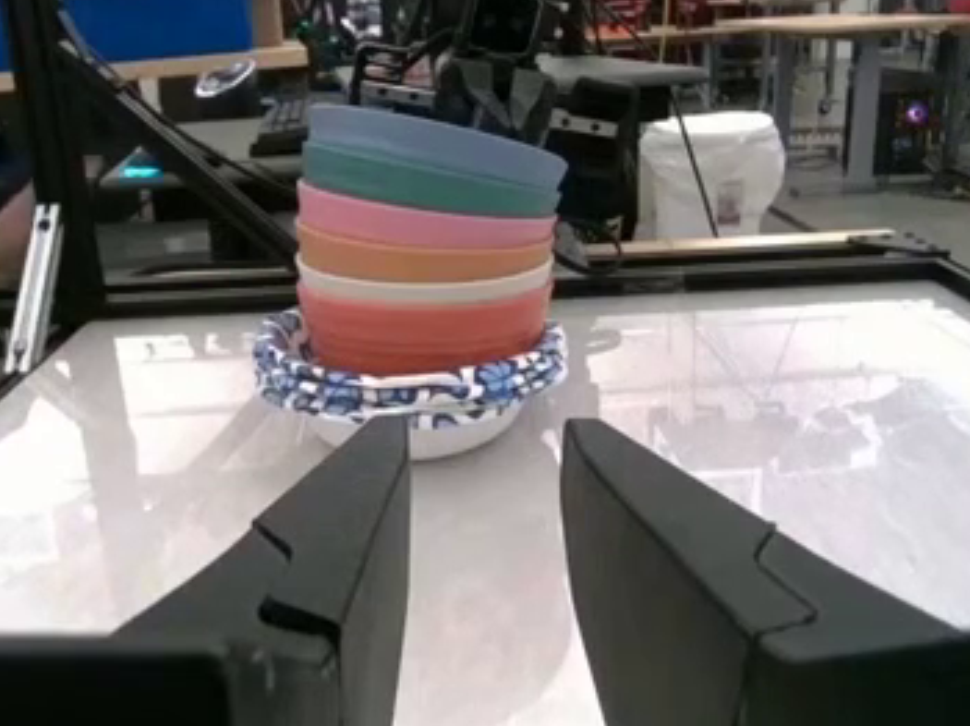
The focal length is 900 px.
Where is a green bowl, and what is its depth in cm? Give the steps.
Location: (381, 178)
Endpoints: (305, 162), (549, 214)
Apparent size = sqrt((549 - 305)^2 + (214 - 162)^2) = 249 px
Real size: about 14.2 cm
Depth = focal length * real size / apparent size = 900 * 14.2 / 249 = 51.3 cm
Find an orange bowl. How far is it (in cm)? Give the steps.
Location: (358, 259)
Endpoints: (301, 247), (536, 266)
Apparent size = sqrt((536 - 301)^2 + (266 - 247)^2) = 236 px
Real size: about 13.6 cm
Depth = focal length * real size / apparent size = 900 * 13.6 / 236 = 51.9 cm
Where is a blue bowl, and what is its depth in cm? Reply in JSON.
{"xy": [436, 145], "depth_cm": 47.8}
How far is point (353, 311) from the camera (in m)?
0.509
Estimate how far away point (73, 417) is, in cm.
63.6
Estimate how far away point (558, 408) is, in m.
0.585
